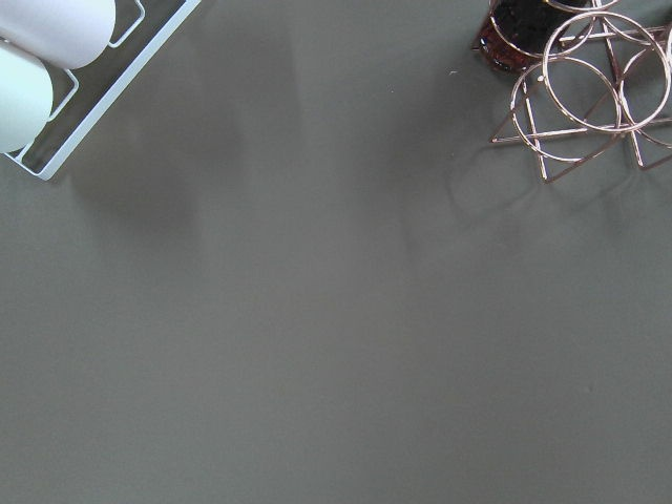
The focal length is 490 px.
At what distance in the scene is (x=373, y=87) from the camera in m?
0.447

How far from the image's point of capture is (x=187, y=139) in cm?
43.5

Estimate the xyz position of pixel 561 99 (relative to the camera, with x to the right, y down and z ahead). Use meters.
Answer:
(0.206, -0.143, 0.449)

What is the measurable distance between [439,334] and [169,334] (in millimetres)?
227

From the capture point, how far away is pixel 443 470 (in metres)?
0.397

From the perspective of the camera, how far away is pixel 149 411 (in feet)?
1.310

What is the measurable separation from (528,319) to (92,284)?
372 millimetres

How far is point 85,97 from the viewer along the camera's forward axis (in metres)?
0.432

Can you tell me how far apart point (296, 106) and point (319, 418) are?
0.895 ft

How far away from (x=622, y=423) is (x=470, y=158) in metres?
0.258

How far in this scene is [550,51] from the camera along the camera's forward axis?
0.454 metres

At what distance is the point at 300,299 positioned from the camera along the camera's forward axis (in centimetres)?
41.5

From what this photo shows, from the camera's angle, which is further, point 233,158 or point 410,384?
point 233,158

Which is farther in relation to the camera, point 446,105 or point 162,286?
point 446,105

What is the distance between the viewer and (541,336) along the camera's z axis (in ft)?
1.363

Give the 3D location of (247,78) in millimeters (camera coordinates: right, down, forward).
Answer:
(-81, -161, 445)

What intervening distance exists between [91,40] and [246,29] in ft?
0.486

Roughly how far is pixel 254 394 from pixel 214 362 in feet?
0.139

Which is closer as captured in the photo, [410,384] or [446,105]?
[410,384]

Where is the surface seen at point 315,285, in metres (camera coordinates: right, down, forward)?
(-0.018, 0.026, 0.418)

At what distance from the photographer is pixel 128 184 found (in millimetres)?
428
